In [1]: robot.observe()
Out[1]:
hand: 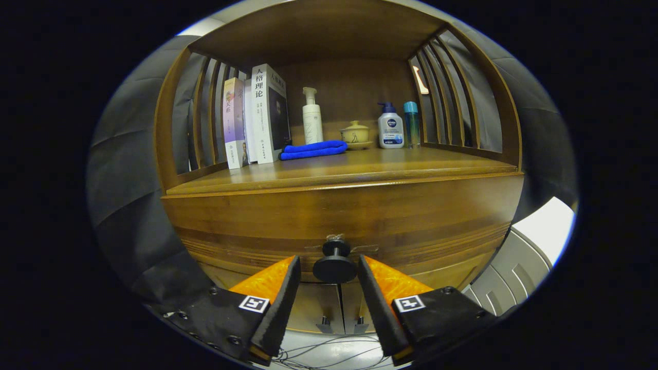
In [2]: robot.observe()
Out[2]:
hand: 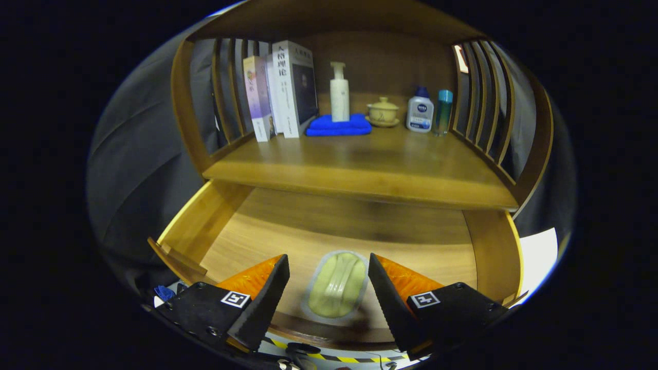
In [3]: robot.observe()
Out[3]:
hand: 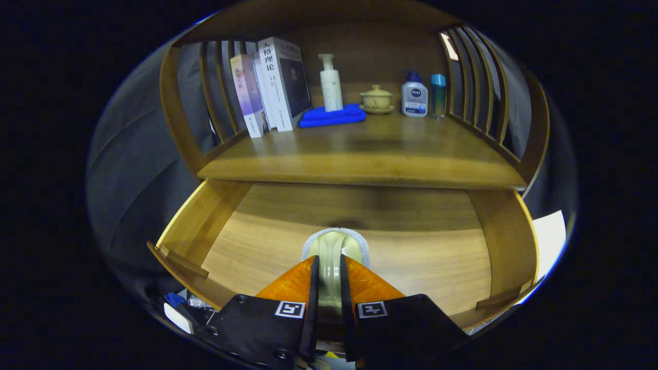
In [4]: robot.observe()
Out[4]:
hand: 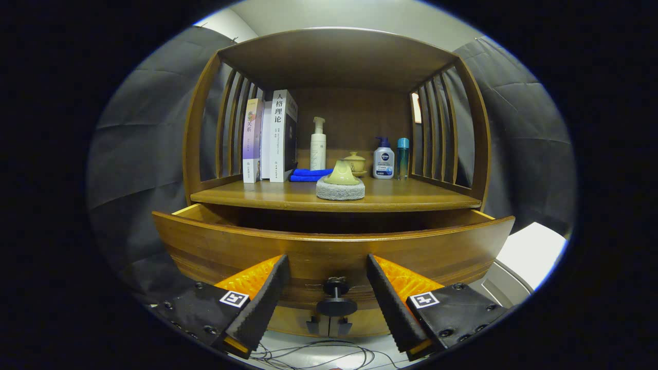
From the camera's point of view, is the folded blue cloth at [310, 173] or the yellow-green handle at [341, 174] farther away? The folded blue cloth
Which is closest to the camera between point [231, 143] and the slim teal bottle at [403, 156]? Point [231, 143]
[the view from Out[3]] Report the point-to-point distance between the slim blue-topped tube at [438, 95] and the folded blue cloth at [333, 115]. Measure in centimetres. 25.5 centimetres
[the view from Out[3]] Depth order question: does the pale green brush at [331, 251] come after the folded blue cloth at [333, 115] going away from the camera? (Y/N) N
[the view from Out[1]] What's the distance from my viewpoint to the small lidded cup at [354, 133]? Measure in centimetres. 36.5 centimetres
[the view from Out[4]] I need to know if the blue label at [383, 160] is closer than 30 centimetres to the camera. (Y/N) N
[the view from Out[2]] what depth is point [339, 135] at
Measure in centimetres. 32.1 centimetres
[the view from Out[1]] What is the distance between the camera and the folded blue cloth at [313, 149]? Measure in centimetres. 31.8 centimetres
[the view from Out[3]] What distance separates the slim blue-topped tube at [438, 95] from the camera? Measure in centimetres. 26.1 centimetres
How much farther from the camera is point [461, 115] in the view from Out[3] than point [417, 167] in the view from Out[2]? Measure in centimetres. 5.8 centimetres
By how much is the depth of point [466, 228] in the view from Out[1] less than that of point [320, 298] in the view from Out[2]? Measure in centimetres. 2.9 centimetres
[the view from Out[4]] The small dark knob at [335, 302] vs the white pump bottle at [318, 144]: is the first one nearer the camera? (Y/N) Y
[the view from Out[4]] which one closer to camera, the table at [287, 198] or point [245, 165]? The table at [287, 198]
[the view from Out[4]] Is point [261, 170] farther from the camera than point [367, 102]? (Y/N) N
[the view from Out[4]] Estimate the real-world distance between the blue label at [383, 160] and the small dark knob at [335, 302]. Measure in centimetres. 43.2 centimetres
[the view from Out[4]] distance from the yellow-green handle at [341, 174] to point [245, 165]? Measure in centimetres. 24.4 centimetres
